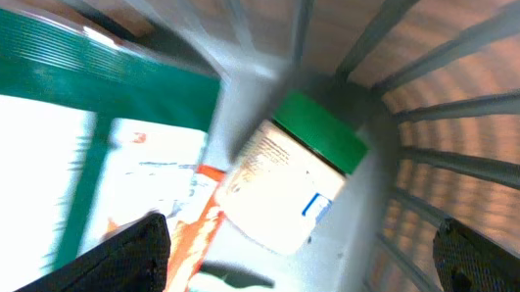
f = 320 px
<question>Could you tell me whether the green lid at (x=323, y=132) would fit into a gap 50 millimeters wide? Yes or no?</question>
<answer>yes</answer>
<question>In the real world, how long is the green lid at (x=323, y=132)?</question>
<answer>61 millimeters</answer>
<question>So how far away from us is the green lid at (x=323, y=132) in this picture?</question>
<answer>193 millimeters</answer>
